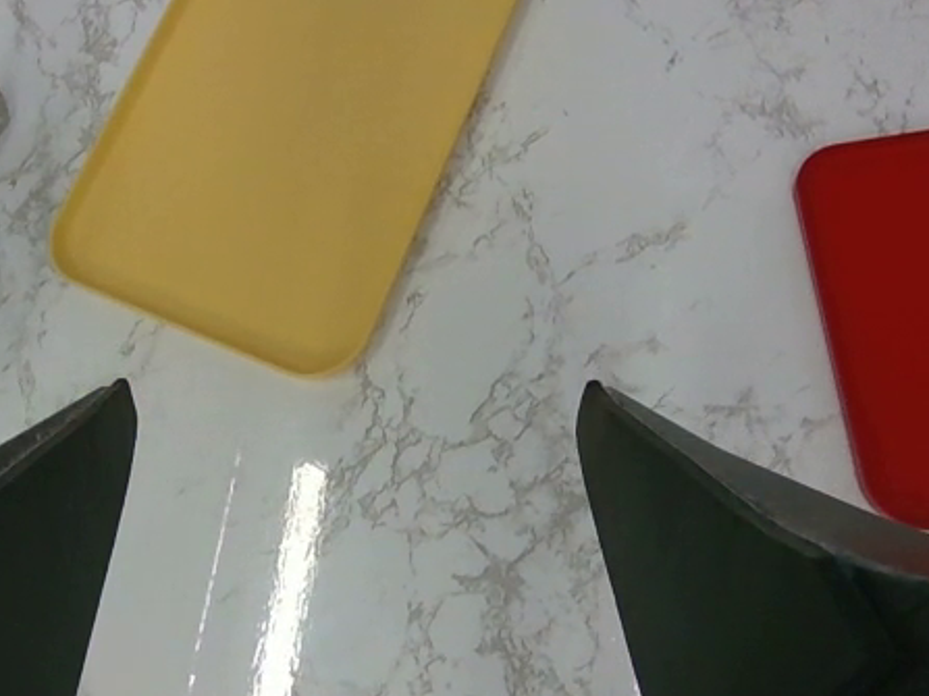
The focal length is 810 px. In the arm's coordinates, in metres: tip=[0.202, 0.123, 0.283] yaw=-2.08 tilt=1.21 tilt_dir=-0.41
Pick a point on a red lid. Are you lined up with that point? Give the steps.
Red lid: pixel (917, 219)
Going straight down, the gripper lands at: (504, 508)
Offset right in the picture: about 0.206 m
Offset up in the picture: about 0.126 m
Picture right, in the arm's axes = (cos(yaw), sin(yaw)) = (cos(-2.08), sin(-2.08)) = (-0.487, -0.873)
Picture up, in the arm's axes = (-sin(yaw), cos(yaw)) = (0.873, -0.487)
Move = offset right * picture right + offset up * picture up = 0.206 * (-0.487, -0.873) + 0.126 * (0.873, -0.487) = (0.010, -0.241) m
Goal = tip + move = (0.202, 0.123) + (0.010, -0.241) = (0.212, -0.118) m
Length of the move = sqrt(0.010^2 + (-0.241)^2) = 0.241 m
Lined up (within 0.02 m)? 0.241 >= 0.02, so no
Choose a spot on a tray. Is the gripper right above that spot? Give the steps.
Tray: pixel (248, 198)
Going straight down, the gripper lands at: (504, 508)
Offset right in the picture: about -0.139 m
Offset up in the picture: about 0.183 m
Picture right, in the arm's axes = (cos(yaw), sin(yaw)) = (cos(-2.08), sin(-2.08)) = (-0.487, -0.873)
Picture up, in the arm's axes = (-sin(yaw), cos(yaw)) = (0.873, -0.487)
Move = offset right * picture right + offset up * picture up = -0.139 * (-0.487, -0.873) + 0.183 * (0.873, -0.487) = (0.227, 0.032) m
Goal = tip + move = (0.202, 0.123) + (0.227, 0.032) = (0.429, 0.155) m
Length of the move = sqrt(0.227^2 + 0.032^2) = 0.229 m
Lined up (within 0.02 m)? 0.229 >= 0.02, so no
